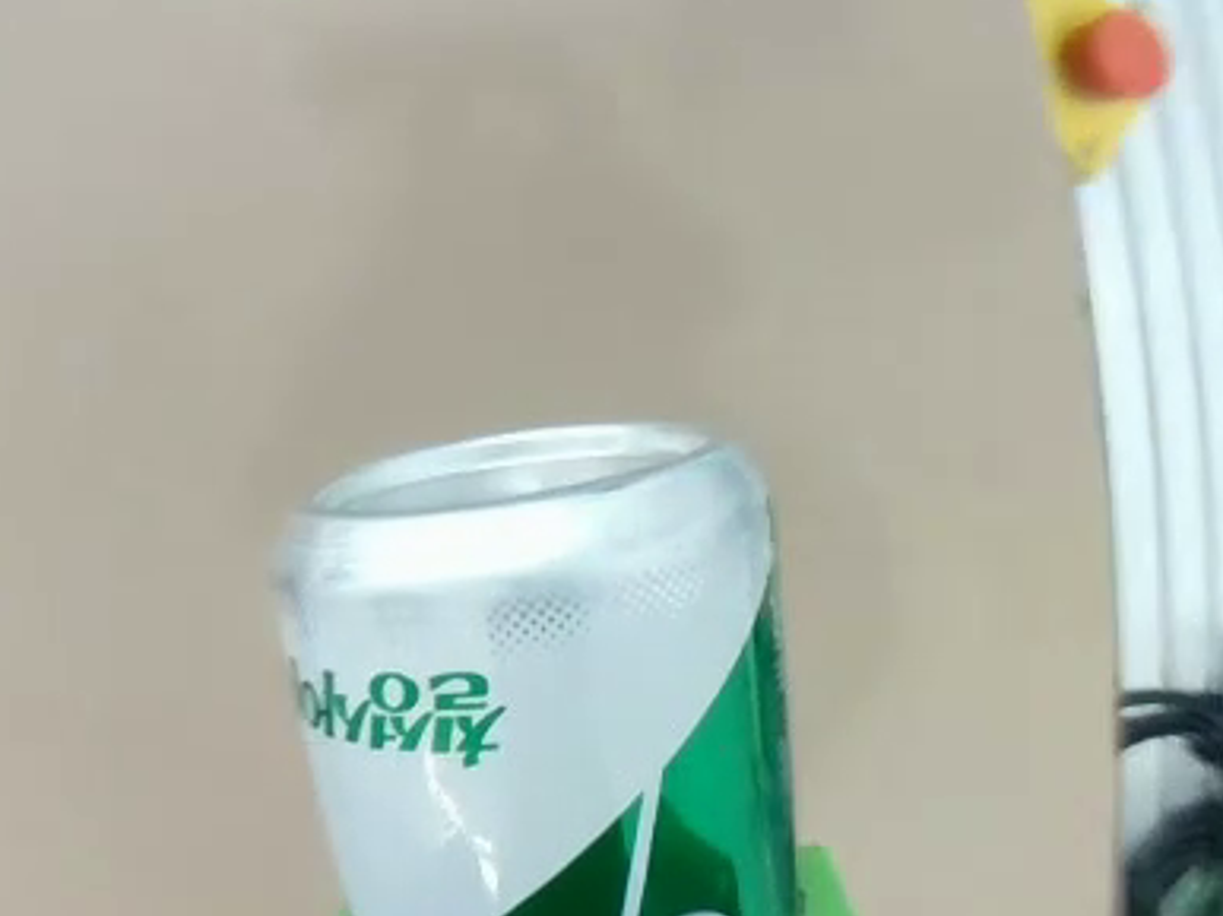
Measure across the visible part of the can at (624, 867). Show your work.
Real size ≈ 4.5 cm
Opposite edges: (351, 906), (794, 844)
Size in the image = √((794 - 351)² + (906 - 844)²) = 447 px
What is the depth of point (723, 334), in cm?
36.2
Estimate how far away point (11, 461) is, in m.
0.369
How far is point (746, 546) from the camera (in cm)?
10.5
